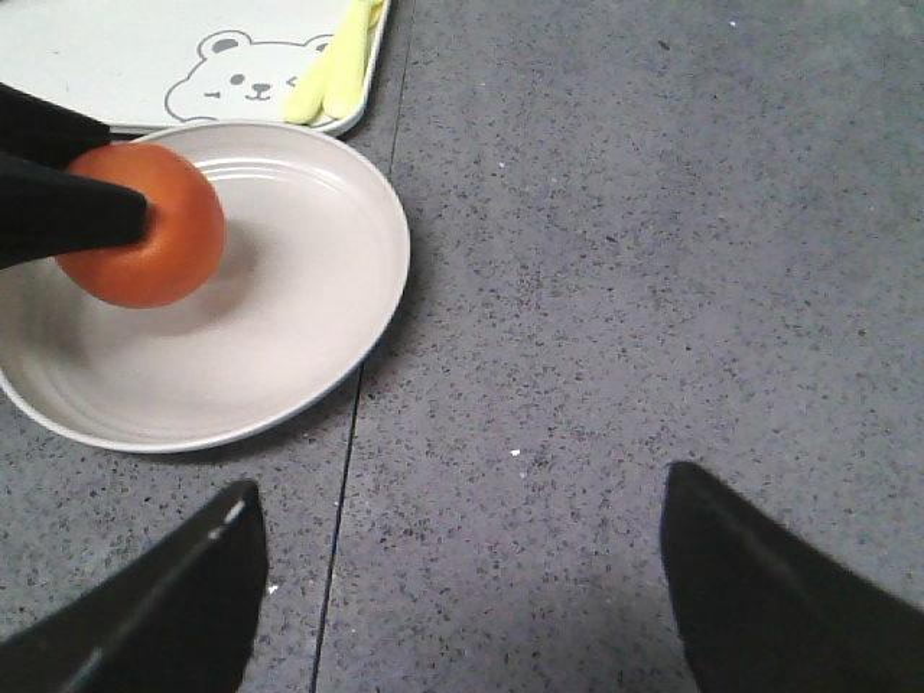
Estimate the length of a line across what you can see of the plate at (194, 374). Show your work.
Actual span ≈ 19.0 cm
Edge pixels: (60, 432), (355, 151)
Apparent span = sqrt((355 - 60)^2 + (432 - 151)^2) = 407 px
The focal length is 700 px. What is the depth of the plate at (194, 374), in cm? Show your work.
Distance = focal length * actual span / apparent span = 700 * 19.0 / 407 = 32.7 cm
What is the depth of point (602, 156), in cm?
40.0
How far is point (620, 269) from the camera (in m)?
0.35
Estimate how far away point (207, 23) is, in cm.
49.1
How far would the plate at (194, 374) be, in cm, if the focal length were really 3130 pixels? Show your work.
Distance = focal length * actual span / apparent span = 3130 * 19.0 / 407 = 146.1 cm
